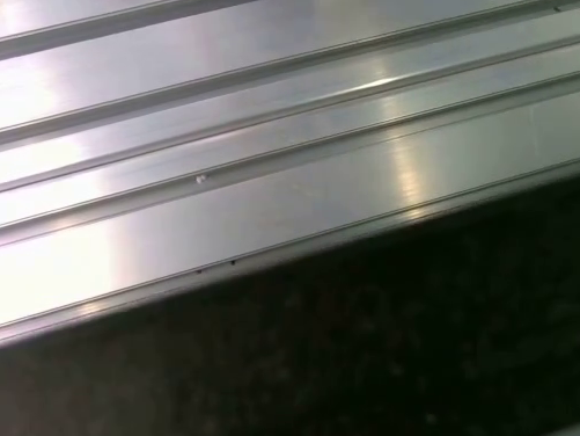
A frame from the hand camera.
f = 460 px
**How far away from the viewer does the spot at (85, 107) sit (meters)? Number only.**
0.204

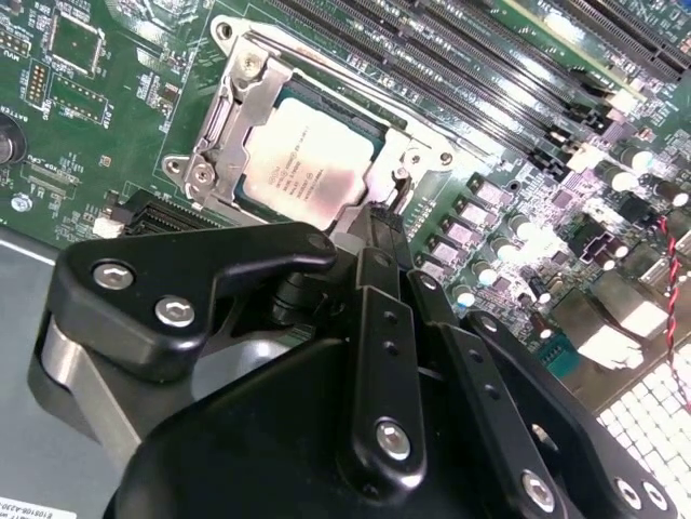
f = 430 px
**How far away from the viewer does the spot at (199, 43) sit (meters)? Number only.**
0.150

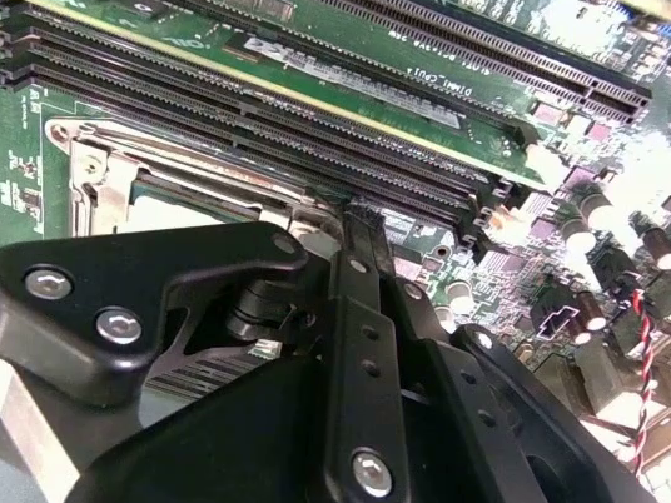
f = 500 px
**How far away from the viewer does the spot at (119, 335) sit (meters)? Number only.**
0.071

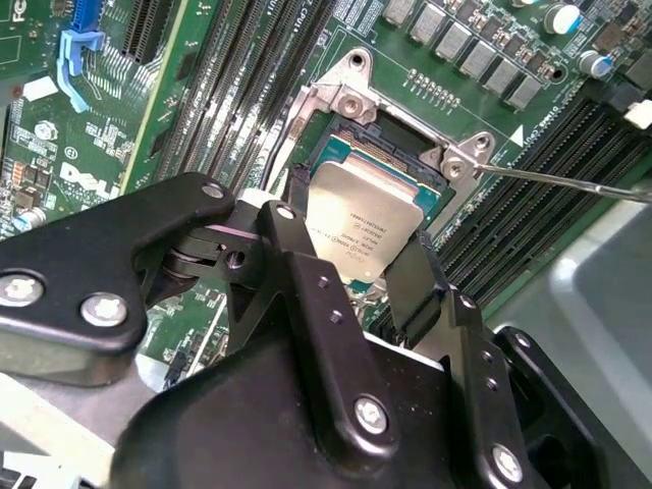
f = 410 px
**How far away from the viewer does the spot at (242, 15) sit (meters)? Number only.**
0.132

